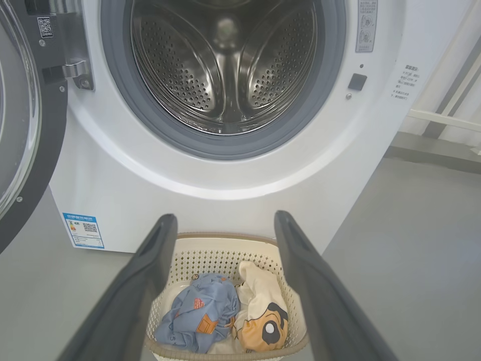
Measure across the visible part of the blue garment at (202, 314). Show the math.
True size ≈ 11.8 cm
Edges: (174, 299), (229, 329)
Size in pixels = √((229 − 174)² + (329 − 299)²) = 63 px
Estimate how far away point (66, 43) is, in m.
0.295
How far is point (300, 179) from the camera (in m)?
0.451
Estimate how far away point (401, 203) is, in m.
0.940
